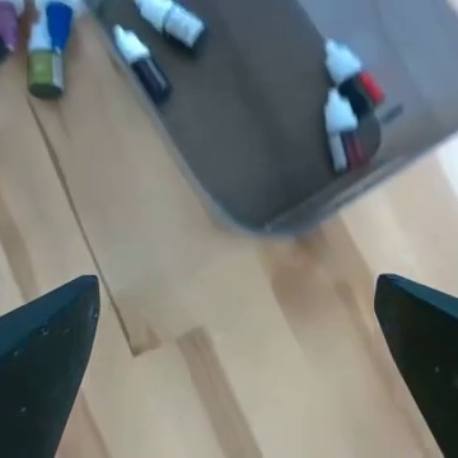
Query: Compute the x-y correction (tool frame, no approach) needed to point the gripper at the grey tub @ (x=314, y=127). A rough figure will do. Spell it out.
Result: Right by five centimetres; up by two centimetres
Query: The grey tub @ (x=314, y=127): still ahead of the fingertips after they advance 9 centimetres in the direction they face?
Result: Yes
